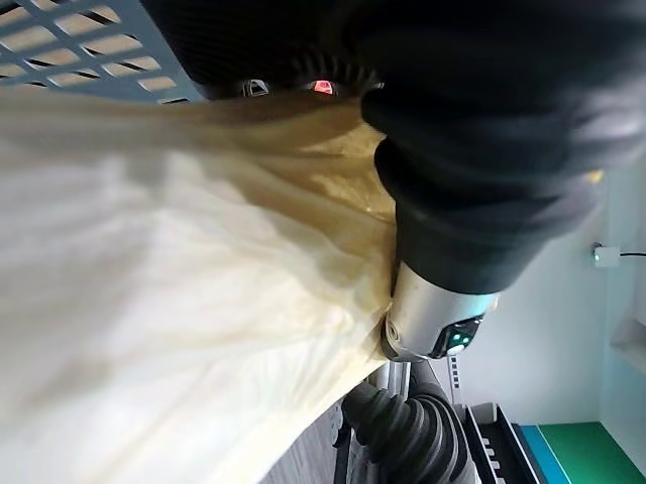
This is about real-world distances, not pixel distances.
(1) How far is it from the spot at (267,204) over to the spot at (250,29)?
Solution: 5 cm
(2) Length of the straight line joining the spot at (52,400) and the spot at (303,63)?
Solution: 10 cm
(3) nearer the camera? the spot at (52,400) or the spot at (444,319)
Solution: the spot at (52,400)
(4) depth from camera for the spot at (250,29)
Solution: 8 cm
